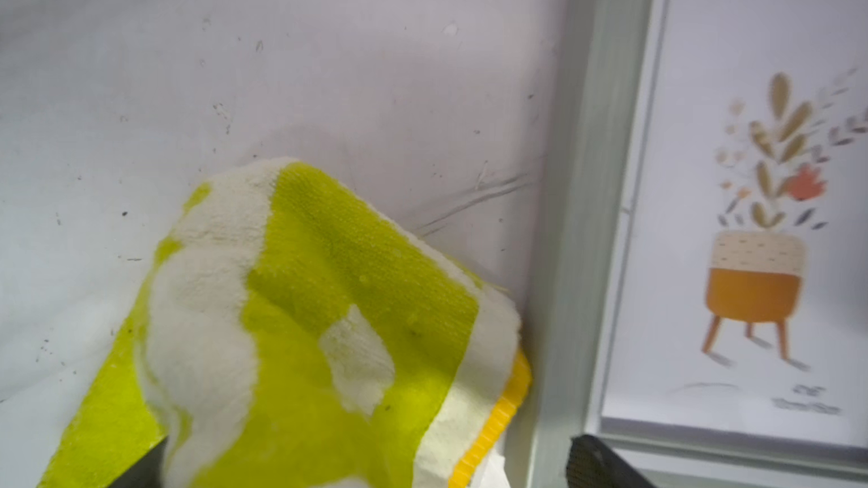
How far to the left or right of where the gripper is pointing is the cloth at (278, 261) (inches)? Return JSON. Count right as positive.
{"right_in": -1.2}
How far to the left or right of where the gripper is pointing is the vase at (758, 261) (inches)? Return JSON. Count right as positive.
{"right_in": 4.9}
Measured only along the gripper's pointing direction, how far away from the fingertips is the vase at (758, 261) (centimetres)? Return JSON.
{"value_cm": 4.8}
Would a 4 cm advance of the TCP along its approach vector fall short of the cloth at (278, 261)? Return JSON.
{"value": false}
